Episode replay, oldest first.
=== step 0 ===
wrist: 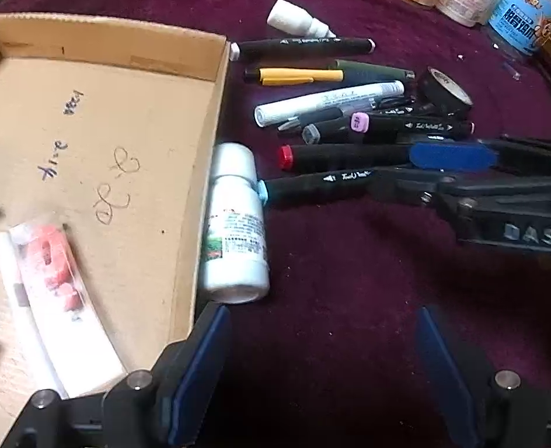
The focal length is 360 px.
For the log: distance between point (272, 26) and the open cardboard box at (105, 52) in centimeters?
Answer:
15.2
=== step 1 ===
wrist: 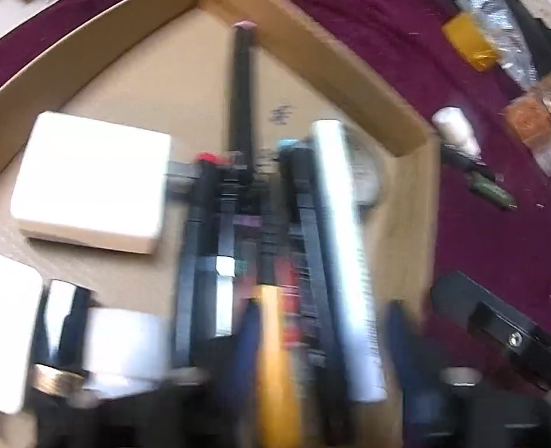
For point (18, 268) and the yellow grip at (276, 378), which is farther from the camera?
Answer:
yellow grip at (276, 378)
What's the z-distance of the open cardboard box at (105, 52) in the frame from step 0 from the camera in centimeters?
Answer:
22.1
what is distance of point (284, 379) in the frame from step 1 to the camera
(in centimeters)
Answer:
13.4
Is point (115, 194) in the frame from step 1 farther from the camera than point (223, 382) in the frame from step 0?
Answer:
No
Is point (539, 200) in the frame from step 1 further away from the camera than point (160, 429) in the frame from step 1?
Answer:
Yes
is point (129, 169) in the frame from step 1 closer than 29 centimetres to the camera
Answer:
Yes
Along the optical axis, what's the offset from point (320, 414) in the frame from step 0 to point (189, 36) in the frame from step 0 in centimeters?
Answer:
5.1
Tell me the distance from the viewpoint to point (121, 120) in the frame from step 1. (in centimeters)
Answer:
16.2
